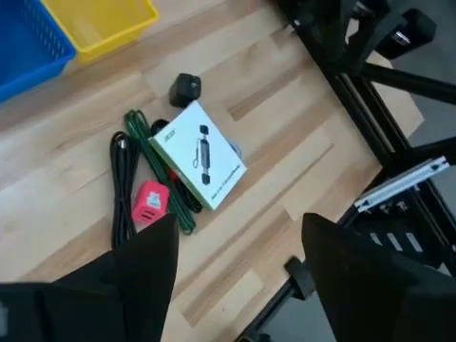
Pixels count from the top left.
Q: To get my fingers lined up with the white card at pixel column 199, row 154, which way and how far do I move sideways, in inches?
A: Estimate: 1.2 in to the left.
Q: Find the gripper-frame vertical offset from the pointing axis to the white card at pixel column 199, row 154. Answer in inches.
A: Shift 2.1 in down.
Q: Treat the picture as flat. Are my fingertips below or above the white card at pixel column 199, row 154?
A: The fingertips appear below the white card at pixel column 199, row 154 in the picture.
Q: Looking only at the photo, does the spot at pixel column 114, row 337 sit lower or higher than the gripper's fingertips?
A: The spot at pixel column 114, row 337 is lower in the photo.
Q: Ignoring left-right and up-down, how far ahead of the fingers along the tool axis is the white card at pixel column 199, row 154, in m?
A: 0.276 m along the approach axis.
